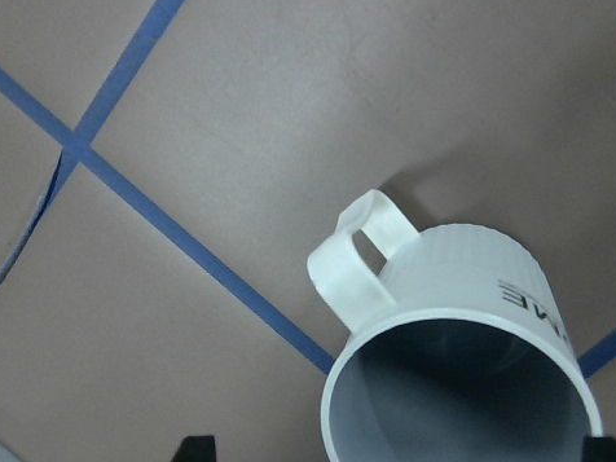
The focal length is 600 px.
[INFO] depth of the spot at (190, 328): 28 cm
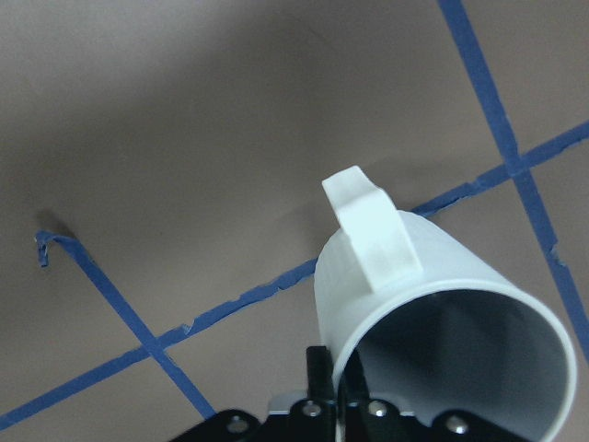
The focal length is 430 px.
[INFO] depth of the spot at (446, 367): 19 cm
